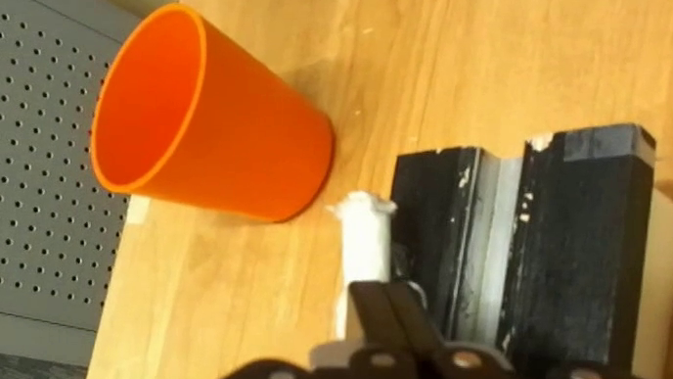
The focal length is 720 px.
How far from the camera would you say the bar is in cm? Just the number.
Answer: 16.1
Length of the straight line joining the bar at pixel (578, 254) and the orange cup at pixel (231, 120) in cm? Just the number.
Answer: 14.2
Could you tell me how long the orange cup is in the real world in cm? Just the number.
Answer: 10.4
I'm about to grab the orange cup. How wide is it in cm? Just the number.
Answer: 6.8
